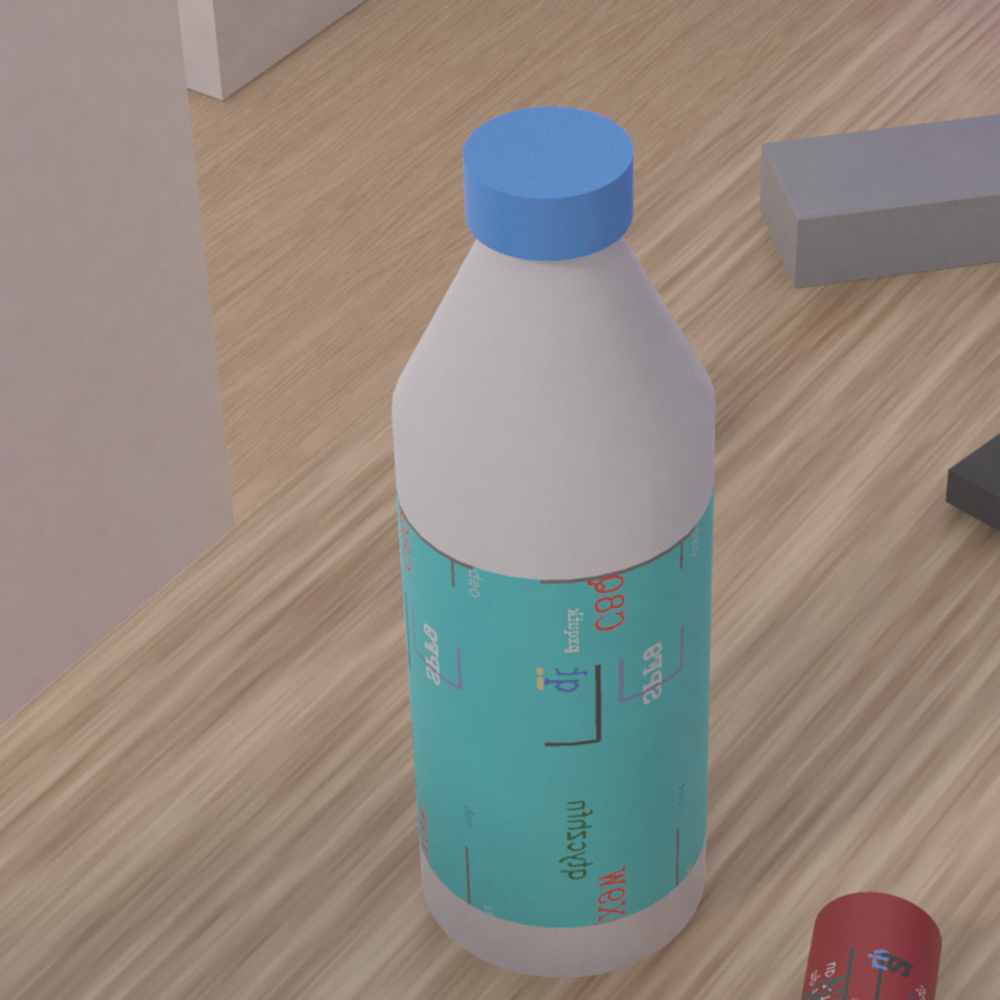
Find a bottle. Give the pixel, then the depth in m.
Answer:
(557, 567), 0.542 m

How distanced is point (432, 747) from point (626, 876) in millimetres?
48

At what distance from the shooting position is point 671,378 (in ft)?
1.769

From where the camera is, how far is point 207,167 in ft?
7.929

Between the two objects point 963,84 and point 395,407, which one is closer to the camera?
point 395,407

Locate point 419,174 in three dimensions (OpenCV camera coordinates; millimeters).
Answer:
(-65, -263, 2400)

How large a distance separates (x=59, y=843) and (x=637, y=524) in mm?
175

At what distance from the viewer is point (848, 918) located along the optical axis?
1.933 ft

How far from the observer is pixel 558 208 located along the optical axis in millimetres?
511

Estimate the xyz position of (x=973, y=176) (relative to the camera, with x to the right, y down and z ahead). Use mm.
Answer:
(127, -87, 798)

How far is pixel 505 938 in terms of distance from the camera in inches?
23.95

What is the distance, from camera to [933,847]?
63.8cm

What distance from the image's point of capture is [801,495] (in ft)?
2.401

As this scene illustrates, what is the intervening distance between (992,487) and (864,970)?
171 millimetres

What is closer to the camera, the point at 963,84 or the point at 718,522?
the point at 718,522

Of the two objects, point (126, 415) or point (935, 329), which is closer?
point (935, 329)

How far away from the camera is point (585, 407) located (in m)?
0.529

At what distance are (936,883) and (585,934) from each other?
0.261ft
